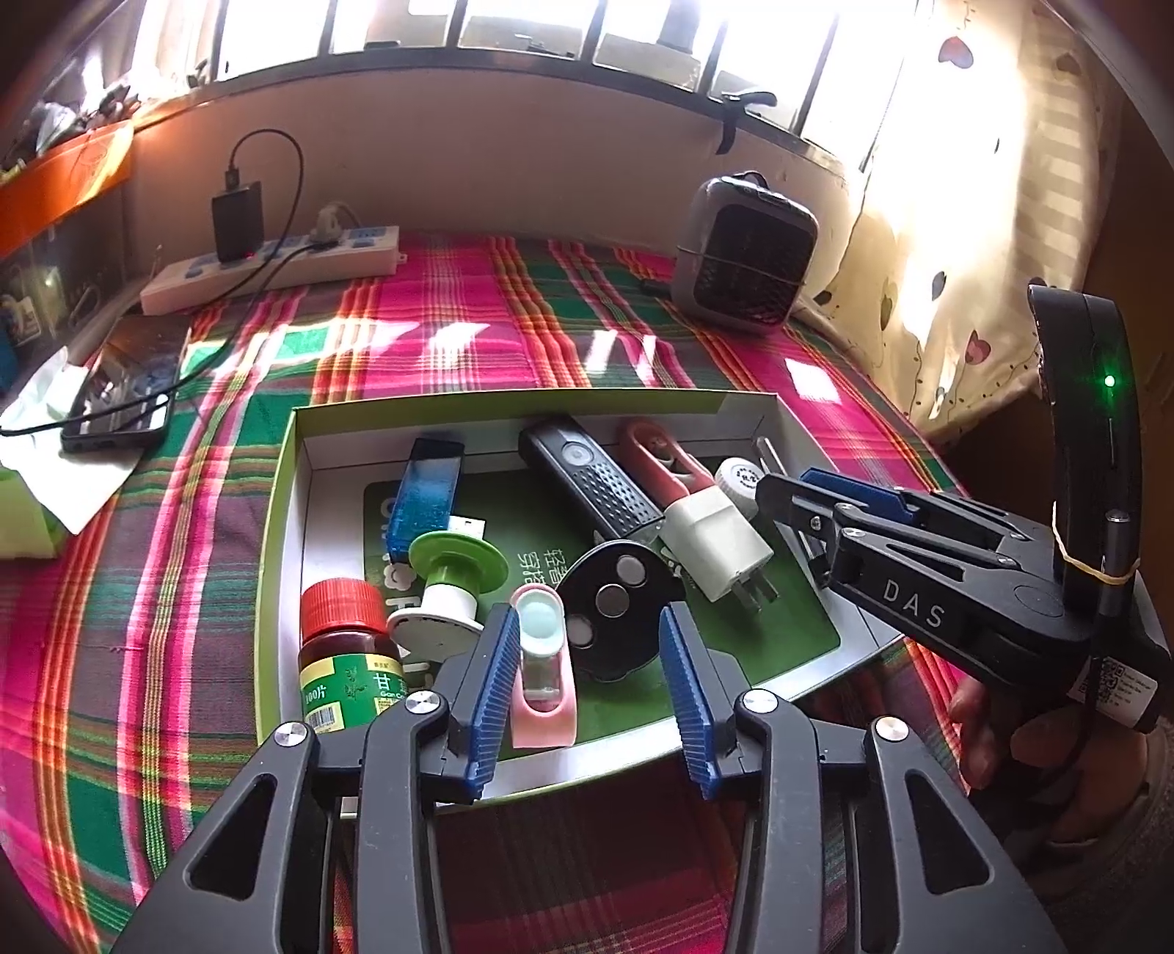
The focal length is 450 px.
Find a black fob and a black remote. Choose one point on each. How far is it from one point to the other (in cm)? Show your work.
Black fob: at (617, 602), depth ≈ 14.3 cm
Black remote: at (588, 485), depth ≈ 17.2 cm
Difference across the image ≈ 4.0 cm
Depth difference = 17.2 - 14.3 = 2.9 cm
Total distance = sqrt(difference across the image^2 + depth difference^2) = sqrt(4.0^2 + 2.9^2) = 4.9 cm
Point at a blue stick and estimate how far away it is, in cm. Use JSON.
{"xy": [426, 492], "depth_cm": 16.1}
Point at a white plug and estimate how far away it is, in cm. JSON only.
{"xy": [716, 536], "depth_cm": 17.2}
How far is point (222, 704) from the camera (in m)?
0.104
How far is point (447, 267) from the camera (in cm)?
34.8
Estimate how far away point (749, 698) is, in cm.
7.8
